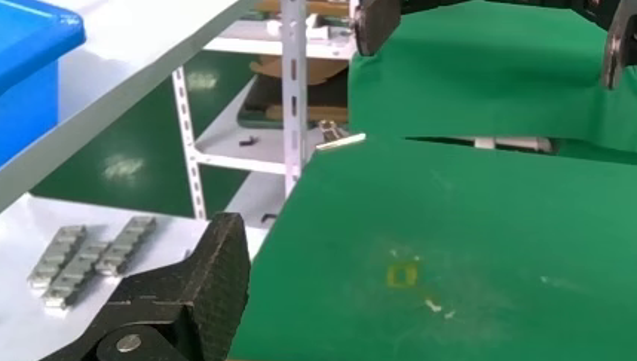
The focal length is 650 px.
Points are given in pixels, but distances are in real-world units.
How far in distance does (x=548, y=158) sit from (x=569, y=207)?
0.12 metres

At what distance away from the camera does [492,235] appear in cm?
75.1

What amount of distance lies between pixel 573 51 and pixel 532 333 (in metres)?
0.89

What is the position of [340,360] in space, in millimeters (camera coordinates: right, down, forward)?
(22, 168, 604)

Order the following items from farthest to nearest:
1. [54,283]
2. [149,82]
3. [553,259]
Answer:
1. [54,283]
2. [553,259]
3. [149,82]

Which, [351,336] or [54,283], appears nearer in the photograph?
[351,336]

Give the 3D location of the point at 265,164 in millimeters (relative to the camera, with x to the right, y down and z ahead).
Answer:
(-142, -45, 1839)

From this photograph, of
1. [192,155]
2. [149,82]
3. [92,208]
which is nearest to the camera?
[149,82]

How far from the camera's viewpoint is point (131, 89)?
0.46 meters

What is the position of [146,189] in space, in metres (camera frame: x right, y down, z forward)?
(-0.581, 0.032, 2.322)

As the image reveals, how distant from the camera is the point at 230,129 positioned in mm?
2018

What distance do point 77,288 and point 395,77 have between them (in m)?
0.85

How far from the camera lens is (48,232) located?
96.7cm

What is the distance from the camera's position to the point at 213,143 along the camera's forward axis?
1952mm

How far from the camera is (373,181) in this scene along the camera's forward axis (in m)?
0.86

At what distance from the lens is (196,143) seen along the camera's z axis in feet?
6.41

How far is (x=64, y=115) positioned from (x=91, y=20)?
147mm

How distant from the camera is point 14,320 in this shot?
32.37 inches

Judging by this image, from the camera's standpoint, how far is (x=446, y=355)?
1.973ft

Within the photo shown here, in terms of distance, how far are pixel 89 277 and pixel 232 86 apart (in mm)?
2124

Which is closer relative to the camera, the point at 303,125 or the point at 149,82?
the point at 149,82

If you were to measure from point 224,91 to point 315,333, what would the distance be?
2356mm
